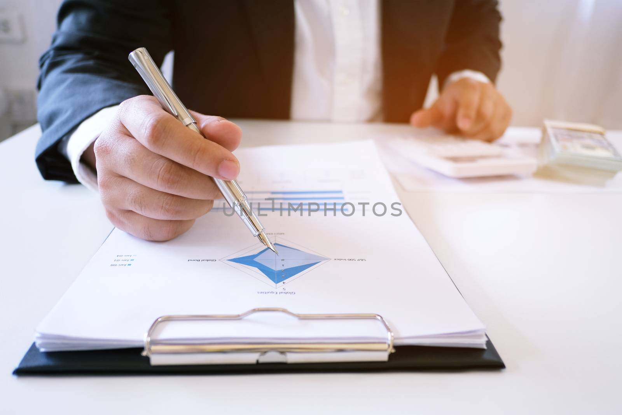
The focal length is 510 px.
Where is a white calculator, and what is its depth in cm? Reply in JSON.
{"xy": [462, 156], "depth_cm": 44.9}
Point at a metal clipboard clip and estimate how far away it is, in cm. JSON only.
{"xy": [264, 349], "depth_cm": 22.2}
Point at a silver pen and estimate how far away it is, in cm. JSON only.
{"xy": [190, 122], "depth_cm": 27.8}
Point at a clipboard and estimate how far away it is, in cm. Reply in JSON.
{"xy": [259, 352], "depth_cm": 22.2}
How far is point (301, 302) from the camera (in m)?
0.247
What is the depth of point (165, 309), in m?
0.239
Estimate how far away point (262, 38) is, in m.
0.574
